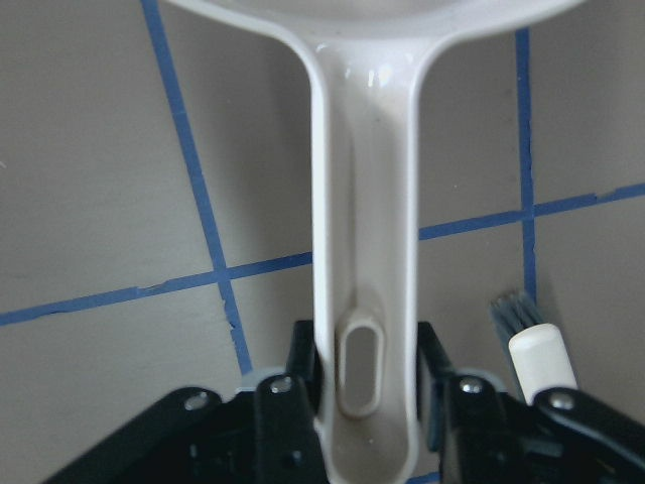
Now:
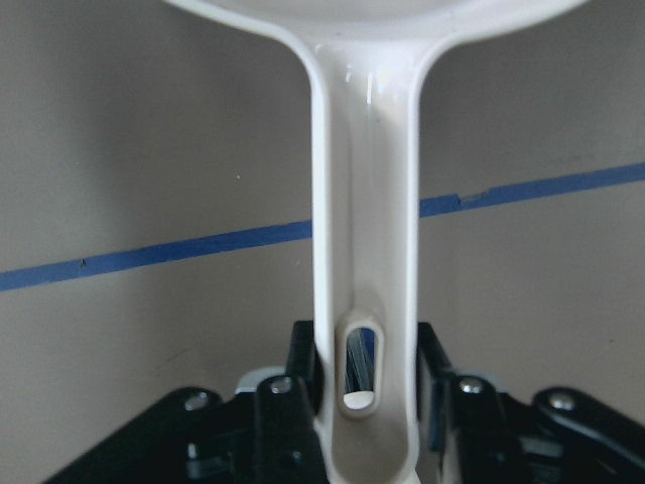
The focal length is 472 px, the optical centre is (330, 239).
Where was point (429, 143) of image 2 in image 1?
[576, 159]
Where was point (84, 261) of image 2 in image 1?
hidden
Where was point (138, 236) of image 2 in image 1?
hidden
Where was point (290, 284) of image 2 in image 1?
[482, 258]
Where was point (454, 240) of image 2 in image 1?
[590, 224]
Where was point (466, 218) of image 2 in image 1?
[599, 208]
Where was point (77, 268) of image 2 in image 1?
hidden
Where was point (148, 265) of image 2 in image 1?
hidden
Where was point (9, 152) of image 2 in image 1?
hidden
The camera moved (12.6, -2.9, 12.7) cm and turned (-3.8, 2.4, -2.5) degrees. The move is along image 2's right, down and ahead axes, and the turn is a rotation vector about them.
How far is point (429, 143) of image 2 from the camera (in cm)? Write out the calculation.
Match in image 1: (576, 159)
Lens distortion: small
Without the rotation = (576, 159) rotated by (3.8, -2.4, 2.5) degrees = (558, 139)
Disparity in x = 558 − 429 = 129 px
Pixels from centre = 558 − 330 = 228 px
Depth = (focal length × move right − pixels from centre × move ahead) / disparity = (472 × 12.6 − 228 × 12.7) / 129 = (5947.2 − 2895.6) / 129 = 3051.6 / 129 = 23.7 cm
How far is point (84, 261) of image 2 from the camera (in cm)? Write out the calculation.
Match in image 1: hidden, so can't triangulate
Depth ≈ 23.3 cm
